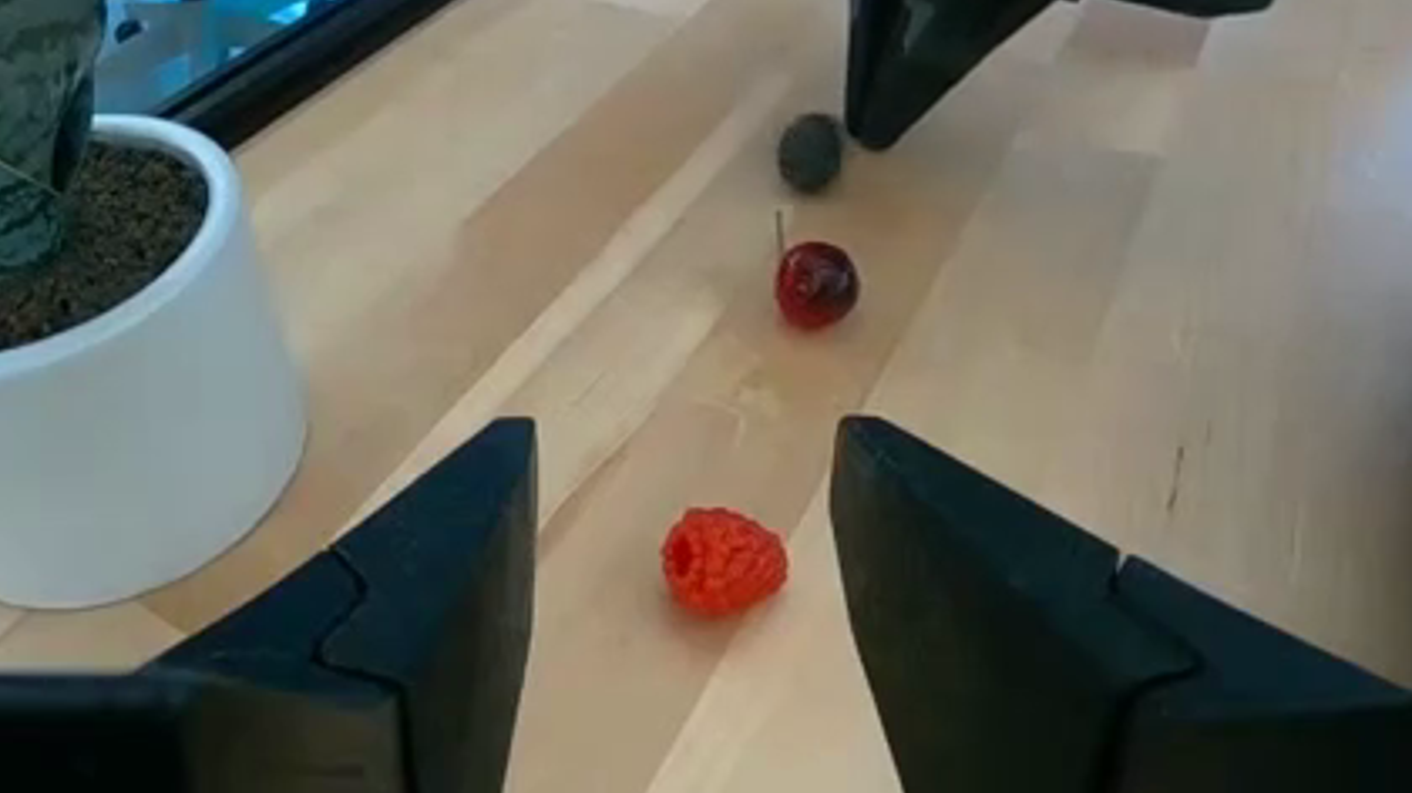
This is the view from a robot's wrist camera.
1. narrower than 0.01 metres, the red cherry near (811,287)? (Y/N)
N
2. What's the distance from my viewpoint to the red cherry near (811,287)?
29.7 centimetres
